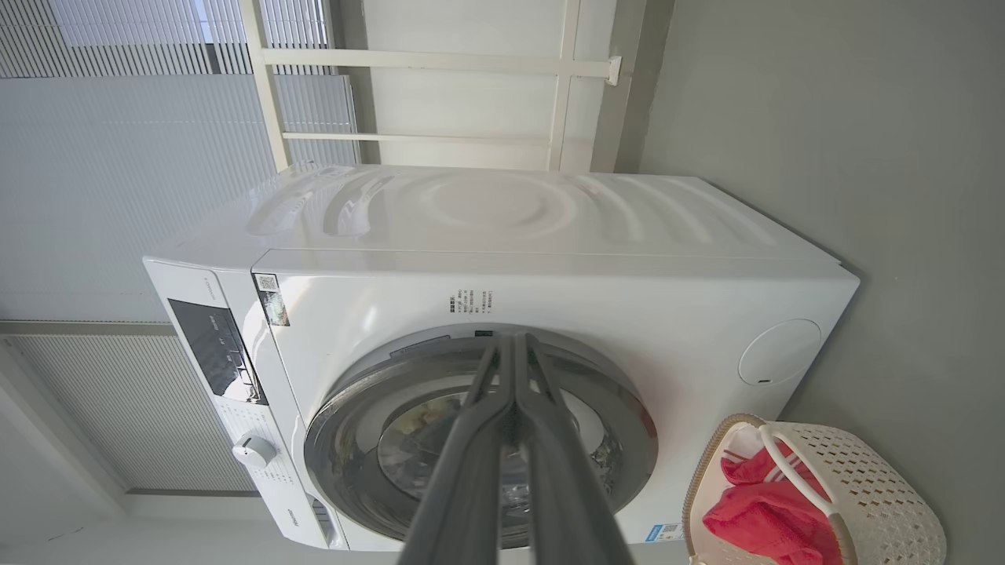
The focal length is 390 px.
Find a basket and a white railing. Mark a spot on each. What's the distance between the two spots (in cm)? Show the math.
Basket: pixel (884, 523), depth ~ 32.4 cm
White railing: pixel (563, 67), depth ~ 97.0 cm
Offset across the image ~ 77.8 cm
Depth offset = 97.0 - 32.4 = 64.6 cm
Distance = sqrt(offset across the image**2 + depth offset**2) = sqrt(77.8**2 + 64.6**2) = 101.1 cm
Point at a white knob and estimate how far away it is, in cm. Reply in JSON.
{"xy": [253, 450], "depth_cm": 51.2}
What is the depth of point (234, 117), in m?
1.040
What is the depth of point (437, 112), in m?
1.052
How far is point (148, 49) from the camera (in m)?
0.951
